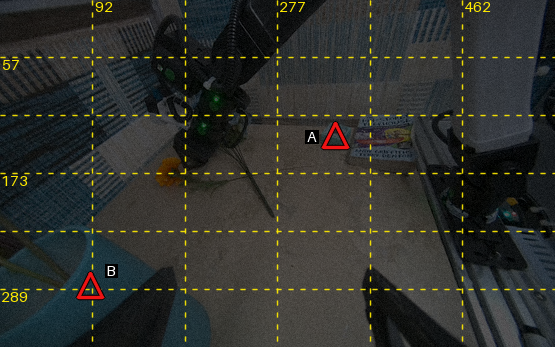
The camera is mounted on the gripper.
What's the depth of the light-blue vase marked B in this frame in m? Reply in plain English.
About 0.128 m.
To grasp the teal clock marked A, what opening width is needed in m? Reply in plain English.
0.068 m
